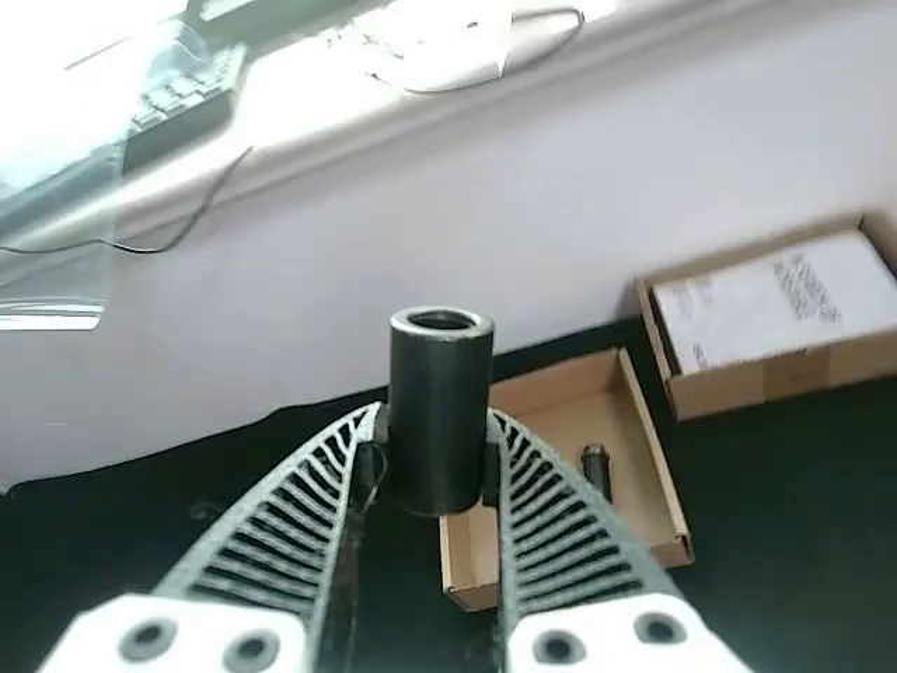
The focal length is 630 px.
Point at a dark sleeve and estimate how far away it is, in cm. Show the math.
Position in the image: (440, 372)
Edge pixels: (438, 517), (442, 308)
Size in the image = √((442 - 438)² + (517 - 308)²) = 209 px
True size ≈ 4.3 cm
Distance = focal length · true size / size in the image = 630 · 4.3 / 209 = 13.0 cm
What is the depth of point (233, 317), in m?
0.554
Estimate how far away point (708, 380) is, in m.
0.433
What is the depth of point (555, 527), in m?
0.098
